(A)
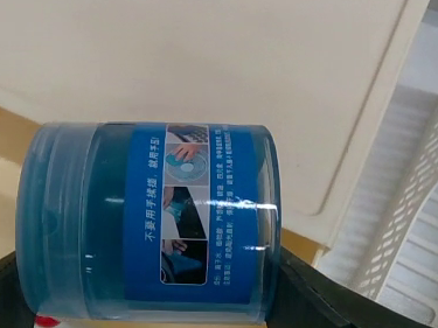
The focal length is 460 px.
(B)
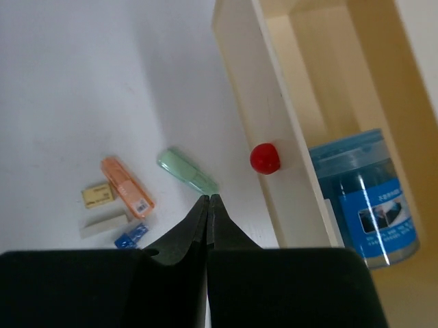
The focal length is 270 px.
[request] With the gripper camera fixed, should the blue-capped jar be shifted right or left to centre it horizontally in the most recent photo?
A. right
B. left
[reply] B
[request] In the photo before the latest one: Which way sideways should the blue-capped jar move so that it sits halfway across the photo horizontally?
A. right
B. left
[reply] A
